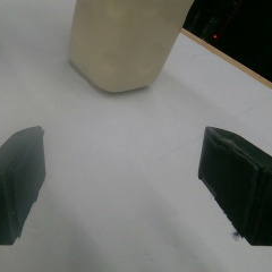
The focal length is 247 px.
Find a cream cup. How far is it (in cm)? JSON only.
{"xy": [124, 39], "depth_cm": 19.8}
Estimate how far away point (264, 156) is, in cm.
7.4
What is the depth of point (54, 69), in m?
0.248
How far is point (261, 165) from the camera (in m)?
0.068
